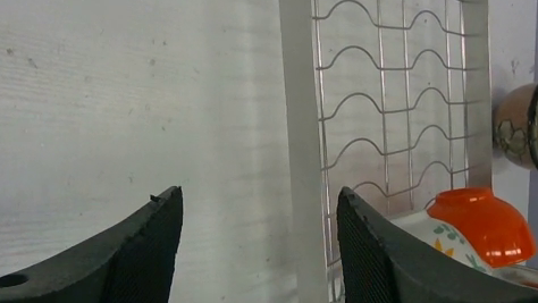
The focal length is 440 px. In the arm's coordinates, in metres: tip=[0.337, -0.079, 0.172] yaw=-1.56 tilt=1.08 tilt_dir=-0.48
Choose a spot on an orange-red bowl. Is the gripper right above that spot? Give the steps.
Orange-red bowl: pixel (493, 226)
Spot straight below the gripper: (91, 194)
Gap right in the picture: about 0.305 m
Gap up in the picture: about -0.035 m
Picture right, in the arm's axes = (cos(yaw), sin(yaw)) = (cos(-1.56), sin(-1.56)) = (0.011, -1.000)
Picture up, in the arm's axes = (-sin(yaw), cos(yaw)) = (1.000, 0.011)
Move = gap right * picture right + gap up * picture up = 0.305 * (0.011, -1.000) + (-0.035) * (1.000, 0.011) = (-0.032, -0.305) m
Target = tip + move = (0.337, -0.079) + (-0.032, -0.305) = (0.305, -0.384) m
Length of the move = sqrt((-0.032)^2 + (-0.305)^2) = 0.307 m
Lined up (within 0.02 m)? 0.307 >= 0.02, so no
